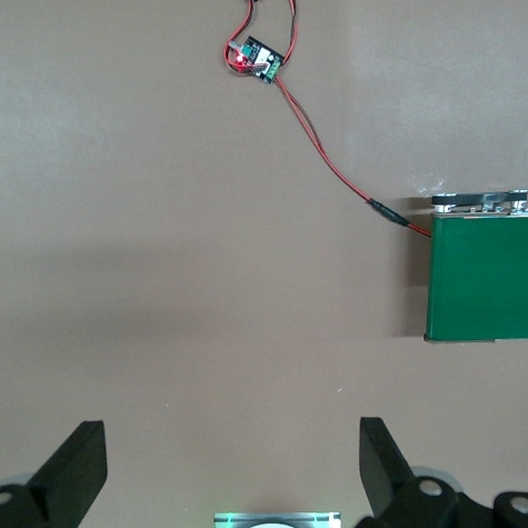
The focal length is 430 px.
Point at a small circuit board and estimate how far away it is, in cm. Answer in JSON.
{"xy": [257, 55], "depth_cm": 50.4}
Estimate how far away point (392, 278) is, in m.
0.57
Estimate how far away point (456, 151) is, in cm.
53.5
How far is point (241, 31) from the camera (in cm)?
50.7
